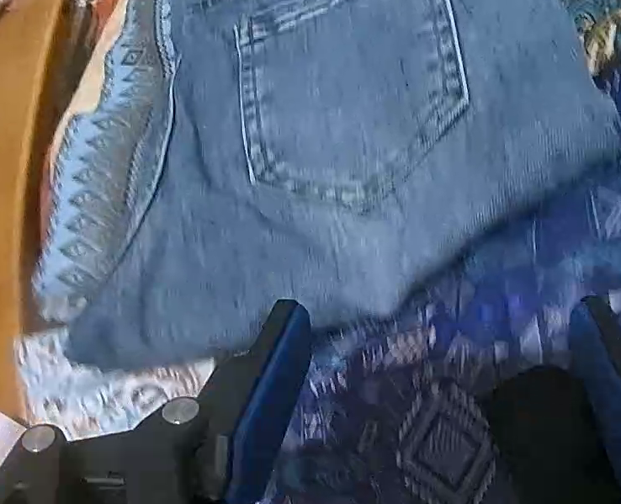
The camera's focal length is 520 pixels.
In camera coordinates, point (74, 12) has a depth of fifty-one centimetres.
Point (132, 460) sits seven centimetres from the camera.
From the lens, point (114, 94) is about thirty-three centimetres away.
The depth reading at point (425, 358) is fifteen centimetres.
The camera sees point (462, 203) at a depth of sixteen centimetres.
